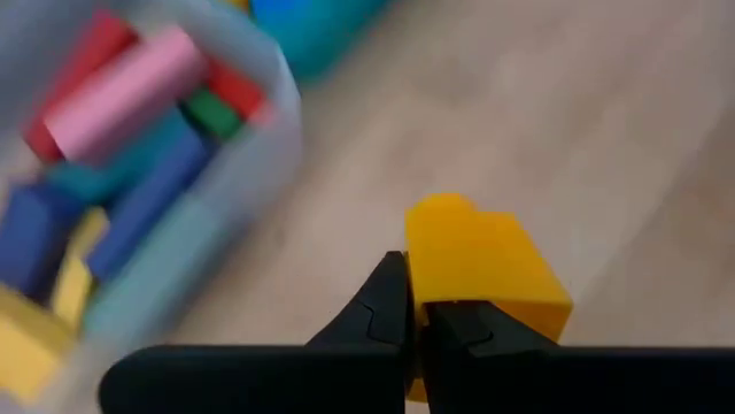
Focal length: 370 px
**Question:** Shove the red block @ (236, 90) toward the yellow block @ (75, 281): does it go right or left in this picture?
**Answer:** Left

**Question:** Viewing this photo the right way up, on which side of the yellow block @ (75, 281) does the red block @ (236, 90) appear: left or right?
**Answer:** Right

**Question:** Scanning this photo from top to bottom, which of the yellow block @ (75, 281) or the red block @ (236, 90) do you reach last?
**Answer:** The yellow block

